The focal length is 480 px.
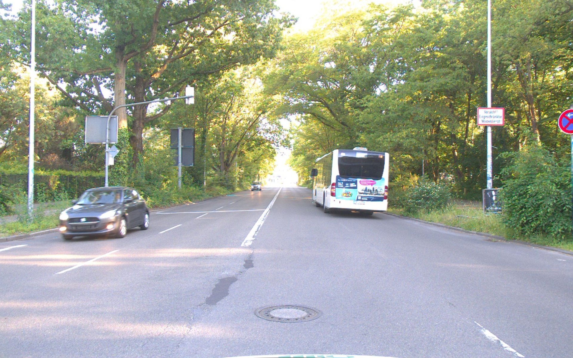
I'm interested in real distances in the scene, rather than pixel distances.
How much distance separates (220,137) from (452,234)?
2027 inches

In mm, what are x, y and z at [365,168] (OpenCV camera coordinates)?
(3146, -321, 20468)

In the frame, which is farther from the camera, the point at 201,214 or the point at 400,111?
the point at 400,111

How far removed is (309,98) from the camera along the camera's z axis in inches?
1580

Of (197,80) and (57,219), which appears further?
(197,80)

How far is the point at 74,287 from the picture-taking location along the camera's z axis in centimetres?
716

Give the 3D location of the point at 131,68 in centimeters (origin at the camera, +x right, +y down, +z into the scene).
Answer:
(-1052, -675, 3173)

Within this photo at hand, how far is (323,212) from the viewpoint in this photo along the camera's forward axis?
24.3m

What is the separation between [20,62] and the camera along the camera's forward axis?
69.3 ft

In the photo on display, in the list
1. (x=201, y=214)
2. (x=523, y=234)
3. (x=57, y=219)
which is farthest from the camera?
(x=201, y=214)

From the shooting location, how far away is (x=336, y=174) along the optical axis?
67.2 feet

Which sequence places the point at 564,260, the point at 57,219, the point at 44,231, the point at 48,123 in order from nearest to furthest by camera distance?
the point at 564,260 → the point at 44,231 → the point at 57,219 → the point at 48,123

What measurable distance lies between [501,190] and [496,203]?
2.09 ft

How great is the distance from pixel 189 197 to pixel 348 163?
1978 centimetres

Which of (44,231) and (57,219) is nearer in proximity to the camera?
(44,231)

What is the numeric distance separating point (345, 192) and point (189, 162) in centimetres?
2278

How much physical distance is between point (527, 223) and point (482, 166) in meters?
25.1

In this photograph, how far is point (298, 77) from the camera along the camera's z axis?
37.3 m

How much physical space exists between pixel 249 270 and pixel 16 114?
37.7m

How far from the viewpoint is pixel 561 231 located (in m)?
12.4

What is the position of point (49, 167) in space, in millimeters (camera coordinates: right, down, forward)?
(-19922, -645, 39809)

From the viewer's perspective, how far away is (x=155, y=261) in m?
9.41

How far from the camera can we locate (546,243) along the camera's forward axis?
40.2ft
